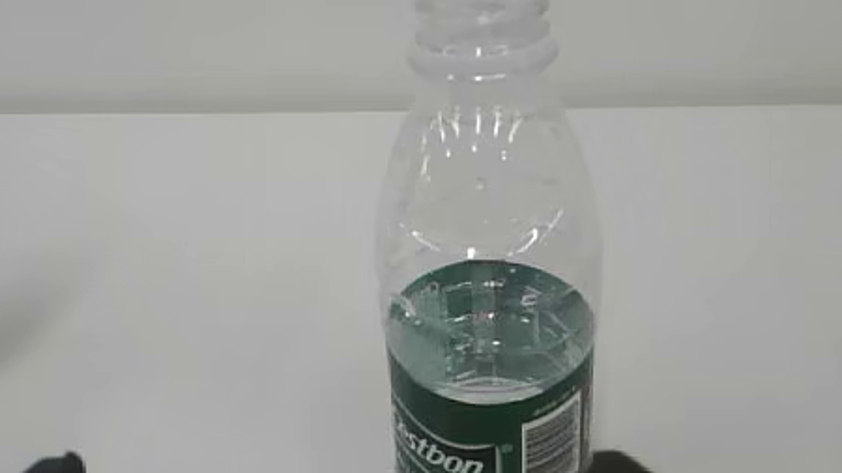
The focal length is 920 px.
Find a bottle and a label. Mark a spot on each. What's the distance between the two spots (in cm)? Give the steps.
Bottle: at (489, 225), depth ≈ 22.2 cm
Label: at (489, 472), depth ≈ 25.0 cm
Difference across the image ≈ 6.5 cm
Depth difference = 25.0 - 22.2 = 2.8 cm
Straight-line distance = √(difference across the image² + depth difference²) = √(6.5² + 2.8²) = 7.1 cm
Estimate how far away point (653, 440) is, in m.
0.32
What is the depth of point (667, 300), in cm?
38.0
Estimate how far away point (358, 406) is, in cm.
35.0
